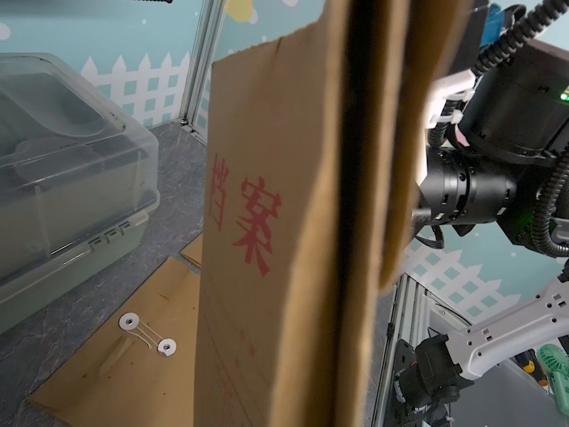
> Give me the direct distance from point (56, 215) to point (165, 162).
A) 38.9 cm
B) 27.3 cm
A) 38.9 cm
> Give me the direct distance from point (38, 425) to point (212, 49).
A) 73.9 cm
B) 49.7 cm
A) 73.9 cm
> Give me the direct distance from point (15, 247) to point (48, 139).
A) 5.3 cm
B) 10.4 cm
B) 10.4 cm
> Which is closer to the camera if you compare point (48, 139) and point (212, 49)?
A) point (48, 139)
B) point (212, 49)
A) point (48, 139)
> i need the depth for point (38, 425)
A) 34.8 cm
B) 61.1 cm
A) 34.8 cm
